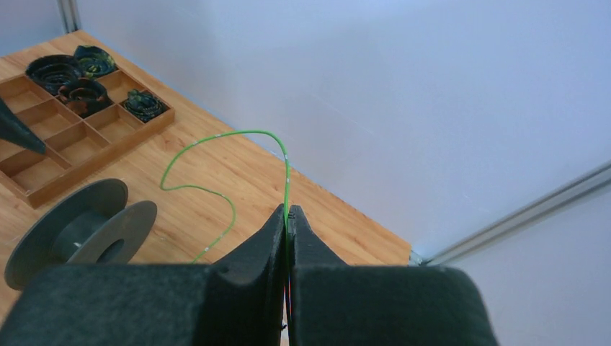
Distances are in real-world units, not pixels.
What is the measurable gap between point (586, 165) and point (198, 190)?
2.497ft

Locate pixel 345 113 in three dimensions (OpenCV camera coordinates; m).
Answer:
(0.094, -0.127, 0.685)

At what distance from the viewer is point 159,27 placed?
0.75m

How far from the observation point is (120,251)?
503mm

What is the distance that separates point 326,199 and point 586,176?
531 millimetres

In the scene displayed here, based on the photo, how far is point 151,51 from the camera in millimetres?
814

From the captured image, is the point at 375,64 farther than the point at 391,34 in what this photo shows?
Yes

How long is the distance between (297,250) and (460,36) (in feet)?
1.79

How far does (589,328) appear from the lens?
41.9cm

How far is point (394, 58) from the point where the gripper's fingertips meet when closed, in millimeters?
509

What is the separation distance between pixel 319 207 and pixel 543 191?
47.9cm

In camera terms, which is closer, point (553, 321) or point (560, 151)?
point (553, 321)

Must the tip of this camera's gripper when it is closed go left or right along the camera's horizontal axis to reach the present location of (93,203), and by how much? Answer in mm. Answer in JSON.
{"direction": "left", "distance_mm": 314}

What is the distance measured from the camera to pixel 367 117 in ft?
2.19

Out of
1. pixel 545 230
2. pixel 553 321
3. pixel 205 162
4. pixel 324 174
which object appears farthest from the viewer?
pixel 324 174

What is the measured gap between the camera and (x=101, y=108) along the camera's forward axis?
26.91 inches

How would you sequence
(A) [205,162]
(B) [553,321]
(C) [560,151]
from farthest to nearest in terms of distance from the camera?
(A) [205,162] > (C) [560,151] > (B) [553,321]

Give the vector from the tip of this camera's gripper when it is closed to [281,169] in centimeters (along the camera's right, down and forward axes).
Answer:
(-5.2, -2.5, 68.8)

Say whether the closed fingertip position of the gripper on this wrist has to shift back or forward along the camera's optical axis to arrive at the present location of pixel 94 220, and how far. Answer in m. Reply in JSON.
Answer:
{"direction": "forward", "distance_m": 0.317}

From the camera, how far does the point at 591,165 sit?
21.11 inches

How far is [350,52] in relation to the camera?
1.954 feet

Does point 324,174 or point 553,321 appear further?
point 324,174

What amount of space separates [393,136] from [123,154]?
600 mm

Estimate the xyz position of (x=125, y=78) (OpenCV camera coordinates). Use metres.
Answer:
(-0.451, -0.236, 0.783)

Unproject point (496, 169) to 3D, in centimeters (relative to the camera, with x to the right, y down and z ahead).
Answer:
(38.7, -0.4, 61.6)

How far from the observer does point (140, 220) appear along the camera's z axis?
50.8cm

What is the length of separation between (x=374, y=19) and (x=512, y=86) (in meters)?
0.26
